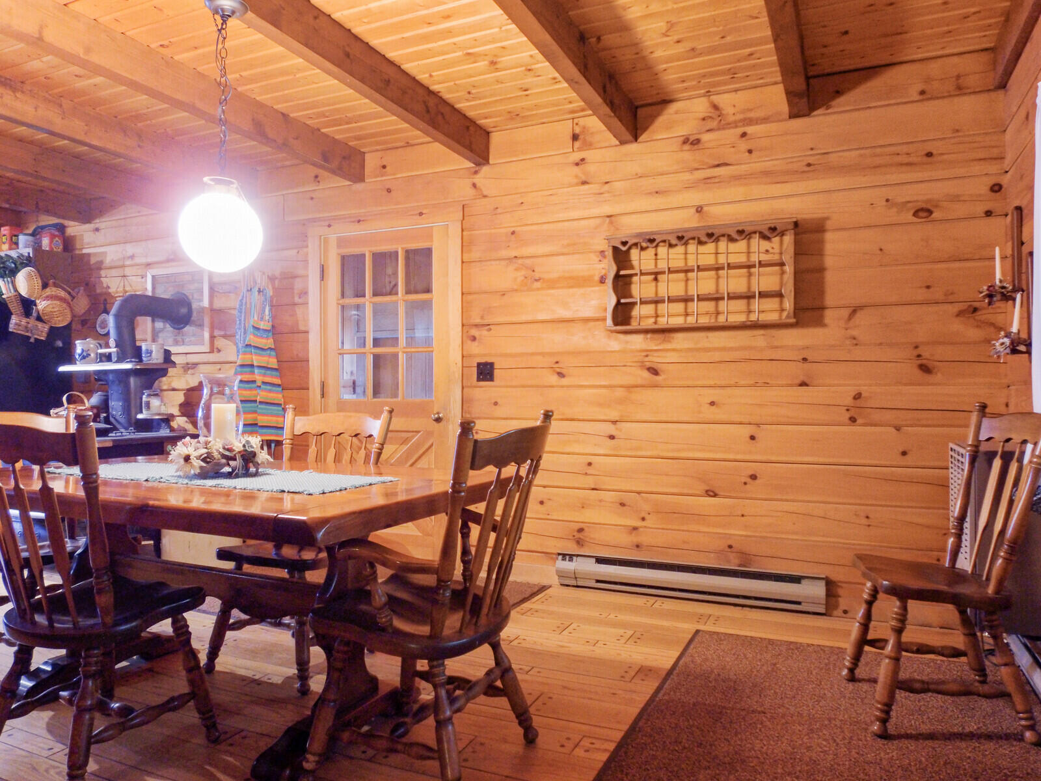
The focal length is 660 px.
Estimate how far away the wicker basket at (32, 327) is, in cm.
482.5
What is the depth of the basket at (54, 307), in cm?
494.1
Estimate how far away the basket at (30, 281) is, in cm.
478.9
